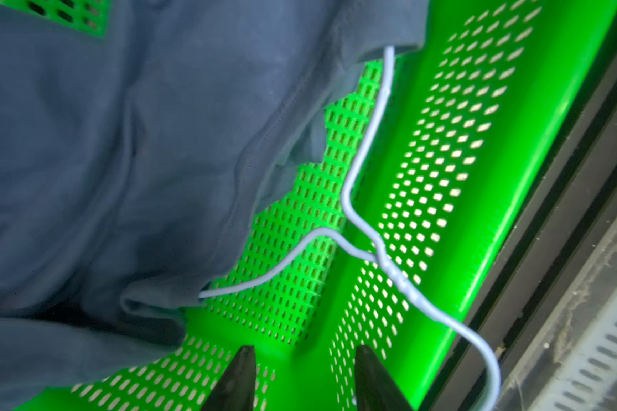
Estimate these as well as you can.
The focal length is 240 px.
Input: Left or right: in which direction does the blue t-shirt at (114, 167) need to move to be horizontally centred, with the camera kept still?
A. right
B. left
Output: A
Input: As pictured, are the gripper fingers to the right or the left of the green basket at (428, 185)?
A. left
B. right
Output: A
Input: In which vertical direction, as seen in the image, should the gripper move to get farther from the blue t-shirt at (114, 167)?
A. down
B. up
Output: A
